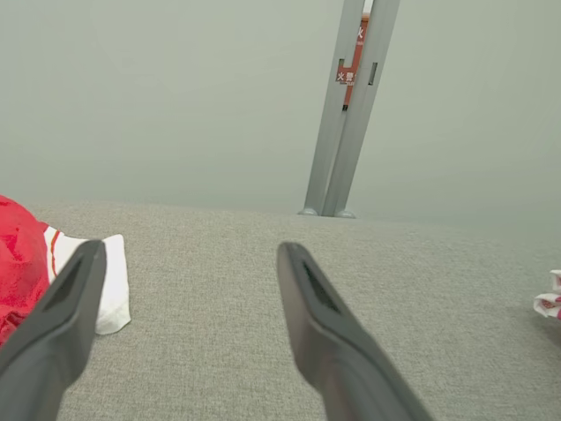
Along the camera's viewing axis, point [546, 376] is 31.6 cm out.
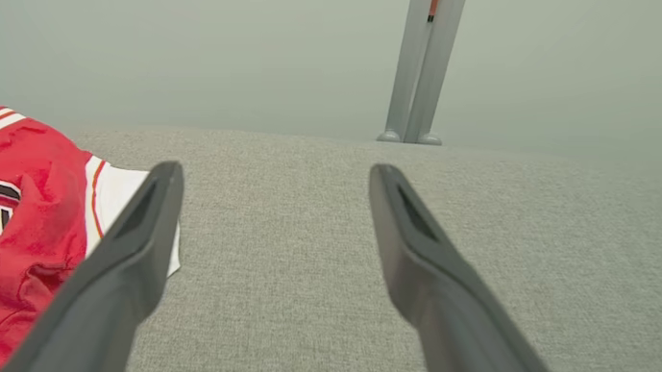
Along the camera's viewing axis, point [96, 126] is 44.9 cm out.
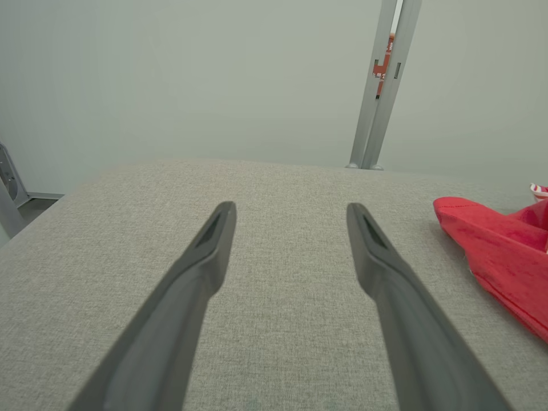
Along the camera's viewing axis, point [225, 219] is 9.3 cm out.
